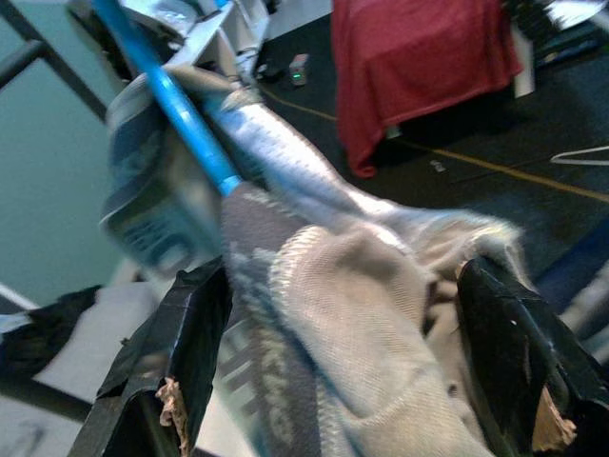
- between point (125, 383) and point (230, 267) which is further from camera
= point (230, 267)
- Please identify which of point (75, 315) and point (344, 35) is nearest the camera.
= point (75, 315)
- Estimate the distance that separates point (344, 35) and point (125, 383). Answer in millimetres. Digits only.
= 1099
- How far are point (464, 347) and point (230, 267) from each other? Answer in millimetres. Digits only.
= 61
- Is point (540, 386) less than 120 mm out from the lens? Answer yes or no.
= yes
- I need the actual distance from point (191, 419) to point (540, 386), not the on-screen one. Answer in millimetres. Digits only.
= 64
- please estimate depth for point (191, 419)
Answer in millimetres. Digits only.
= 71
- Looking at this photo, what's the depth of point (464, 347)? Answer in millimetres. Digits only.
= 94
